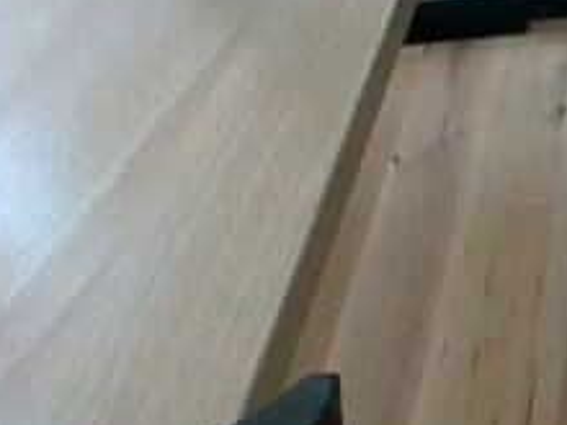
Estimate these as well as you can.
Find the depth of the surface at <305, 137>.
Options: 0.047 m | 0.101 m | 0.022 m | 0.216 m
0.216 m
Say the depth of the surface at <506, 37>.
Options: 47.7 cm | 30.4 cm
47.7 cm
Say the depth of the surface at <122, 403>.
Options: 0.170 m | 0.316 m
0.170 m
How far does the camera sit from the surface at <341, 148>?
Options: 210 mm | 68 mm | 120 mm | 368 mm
210 mm
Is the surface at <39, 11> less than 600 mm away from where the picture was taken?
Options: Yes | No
Yes
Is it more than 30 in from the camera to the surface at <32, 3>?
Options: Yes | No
No
